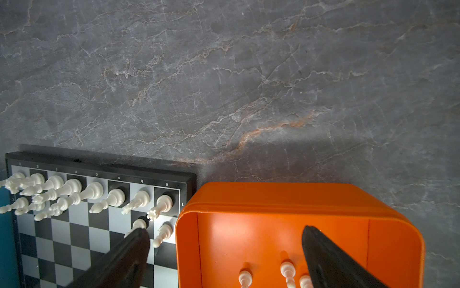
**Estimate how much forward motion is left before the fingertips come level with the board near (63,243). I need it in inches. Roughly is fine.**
Depth-wise, along the approach, the board near (63,243) lies in front of the fingers by 3 in.

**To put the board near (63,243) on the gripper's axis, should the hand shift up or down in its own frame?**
To aim directly at the board near (63,243), the end effector must shift, in its own frame, down.

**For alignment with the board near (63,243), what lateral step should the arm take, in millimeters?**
The side offset from the fingertips to the board near (63,243) works out to 224 mm to the left.

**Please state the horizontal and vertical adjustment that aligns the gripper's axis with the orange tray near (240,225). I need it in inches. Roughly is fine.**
The in-plane displacement from the gripper axis to the orange tray near (240,225) amounts to 1 in to the right and 3 in down.

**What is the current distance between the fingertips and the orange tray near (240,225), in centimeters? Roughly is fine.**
The orange tray near (240,225) is located 10 cm from the end effector's fingertips.

